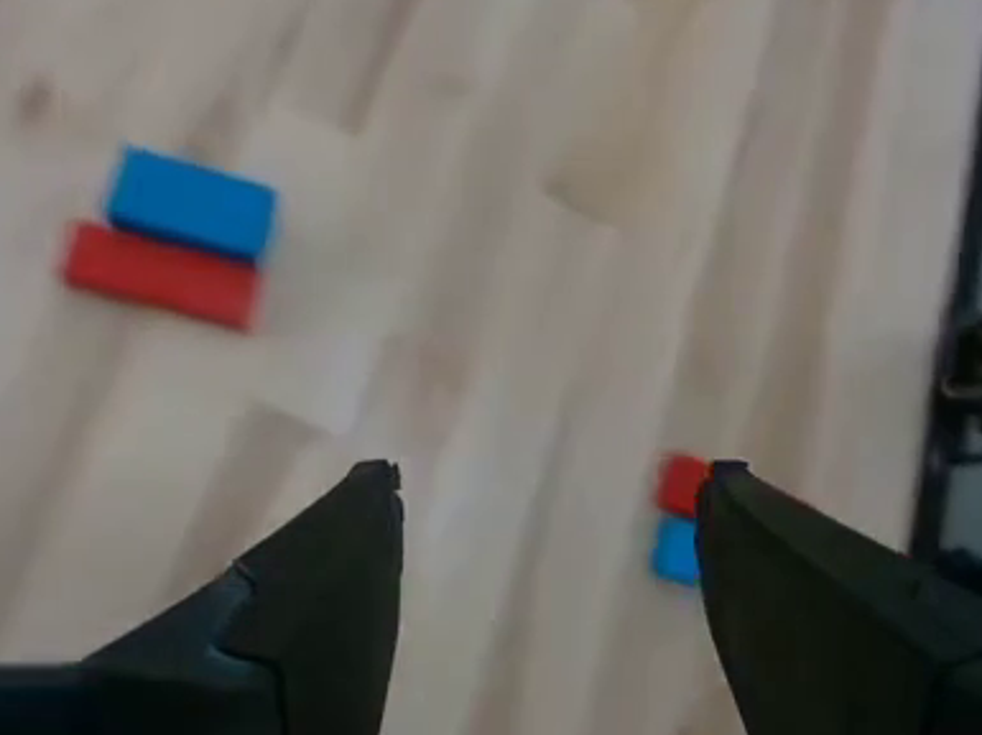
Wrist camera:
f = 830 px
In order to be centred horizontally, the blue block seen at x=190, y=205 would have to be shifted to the right.
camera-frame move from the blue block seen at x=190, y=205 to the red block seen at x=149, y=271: 0.017 m left, 0.025 m down and 0.004 m forward
